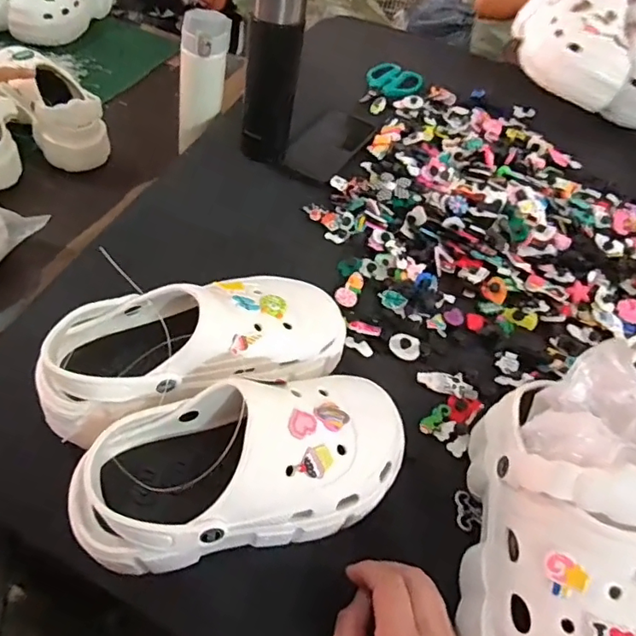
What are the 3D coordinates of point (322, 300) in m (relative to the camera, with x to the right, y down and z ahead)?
(0.001, -0.016, 0.484)

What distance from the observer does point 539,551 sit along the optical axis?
37.1cm

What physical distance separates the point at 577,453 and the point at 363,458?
13.8 cm

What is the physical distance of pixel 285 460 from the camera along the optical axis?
367mm

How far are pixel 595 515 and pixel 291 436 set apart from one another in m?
0.20

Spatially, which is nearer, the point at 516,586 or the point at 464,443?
the point at 516,586

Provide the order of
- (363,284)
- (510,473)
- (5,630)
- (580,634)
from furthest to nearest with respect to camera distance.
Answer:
(5,630), (363,284), (510,473), (580,634)

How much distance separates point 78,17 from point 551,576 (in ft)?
3.88

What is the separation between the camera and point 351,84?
103.1cm

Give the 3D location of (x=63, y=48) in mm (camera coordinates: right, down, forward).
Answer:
(-508, -540, 982)

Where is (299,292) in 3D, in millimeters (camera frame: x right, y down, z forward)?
(-20, -24, 480)

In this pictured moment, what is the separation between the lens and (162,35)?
110.5 cm

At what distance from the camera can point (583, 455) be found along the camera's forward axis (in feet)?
1.25

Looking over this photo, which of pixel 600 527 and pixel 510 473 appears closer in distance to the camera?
pixel 600 527

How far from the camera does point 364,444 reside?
40.2 cm

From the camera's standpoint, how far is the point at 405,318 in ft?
1.87

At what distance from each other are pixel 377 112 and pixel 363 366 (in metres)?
0.46

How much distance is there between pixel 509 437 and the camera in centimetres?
42.3

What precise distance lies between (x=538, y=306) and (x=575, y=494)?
0.28m

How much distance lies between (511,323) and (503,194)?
182 mm

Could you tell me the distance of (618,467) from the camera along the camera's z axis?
0.36 meters

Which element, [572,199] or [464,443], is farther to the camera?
[572,199]

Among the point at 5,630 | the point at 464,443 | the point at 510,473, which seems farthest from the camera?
the point at 5,630
